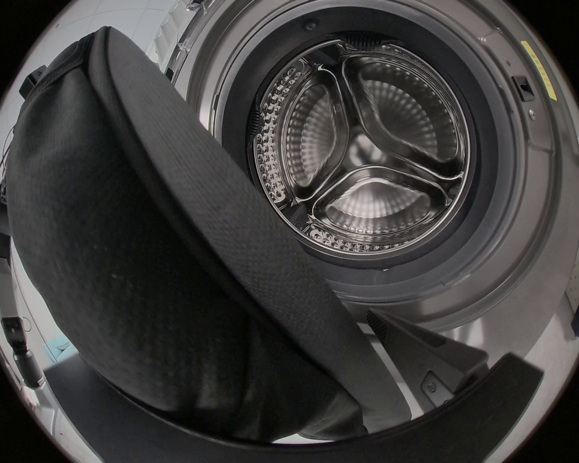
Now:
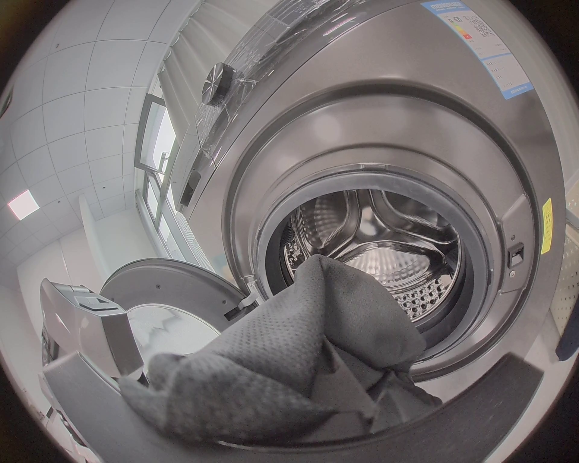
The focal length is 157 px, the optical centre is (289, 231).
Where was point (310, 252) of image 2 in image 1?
[294, 192]
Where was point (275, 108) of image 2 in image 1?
out of view
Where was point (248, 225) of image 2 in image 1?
[209, 104]
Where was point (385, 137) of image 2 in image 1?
out of view
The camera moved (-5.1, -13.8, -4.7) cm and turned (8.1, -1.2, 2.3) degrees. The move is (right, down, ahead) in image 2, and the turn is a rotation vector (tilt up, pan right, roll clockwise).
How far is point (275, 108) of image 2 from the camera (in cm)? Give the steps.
Match in image 1: out of view, so can't triangulate
Depth ≈ 13.5 cm
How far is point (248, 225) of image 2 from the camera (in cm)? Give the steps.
Match in image 1: (209, 104)
Lens distortion: too large to triangulate
Depth ≈ 23.8 cm
